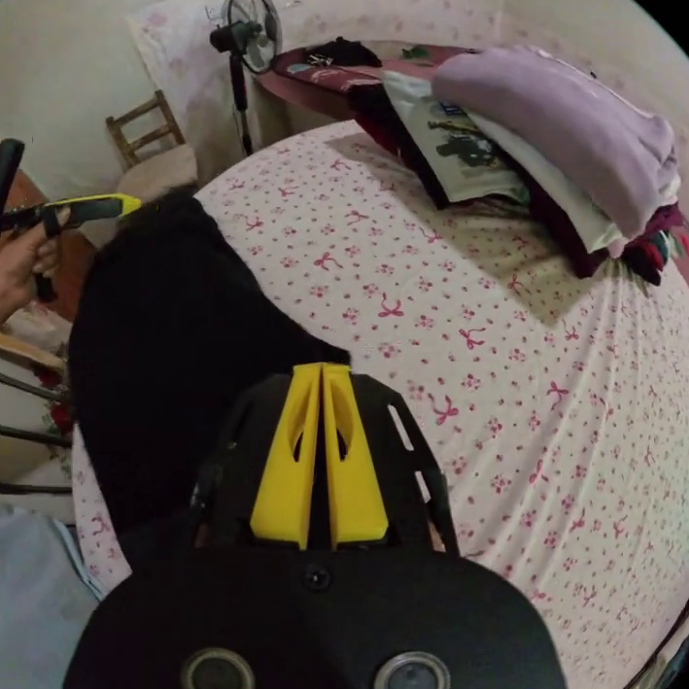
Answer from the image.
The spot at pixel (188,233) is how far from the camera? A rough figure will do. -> About 29 centimeters.
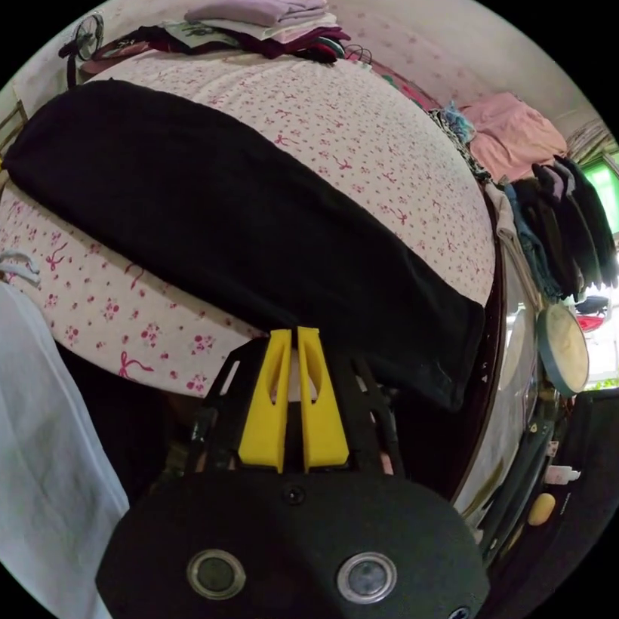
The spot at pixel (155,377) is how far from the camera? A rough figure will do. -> About 14 centimeters.
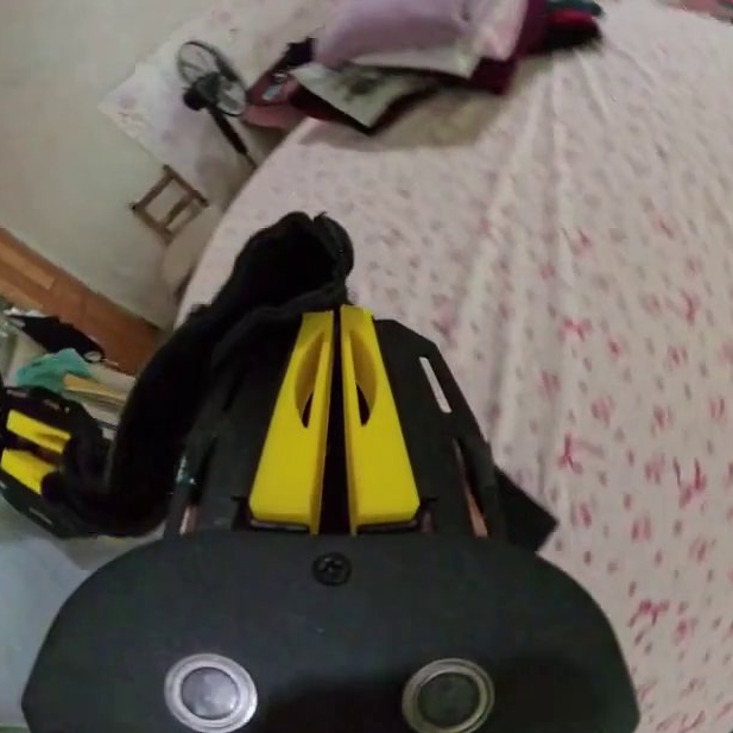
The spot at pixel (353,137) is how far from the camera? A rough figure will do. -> About 52 centimeters.
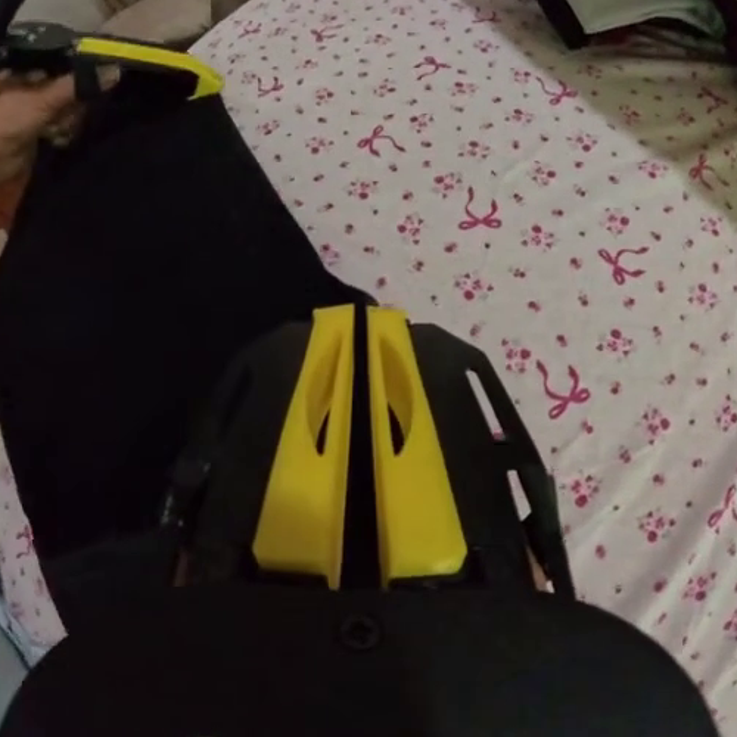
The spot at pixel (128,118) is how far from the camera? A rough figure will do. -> About 26 centimeters.
